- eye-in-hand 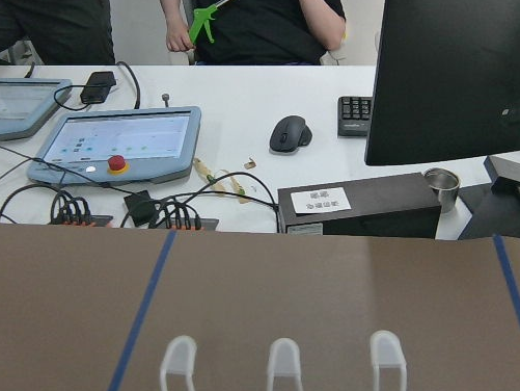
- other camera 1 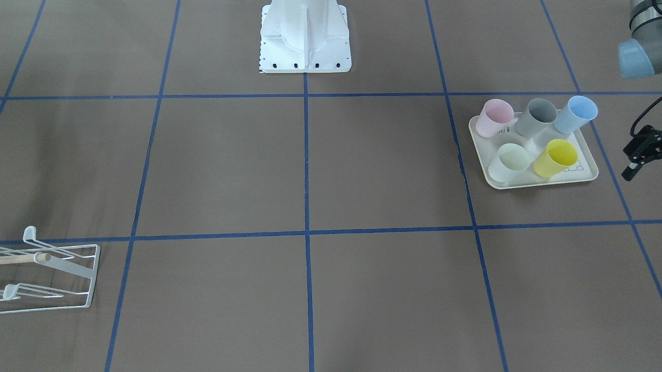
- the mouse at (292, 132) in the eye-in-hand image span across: 81mm
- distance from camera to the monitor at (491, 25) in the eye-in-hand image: 533mm
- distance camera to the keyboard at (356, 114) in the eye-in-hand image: 975mm
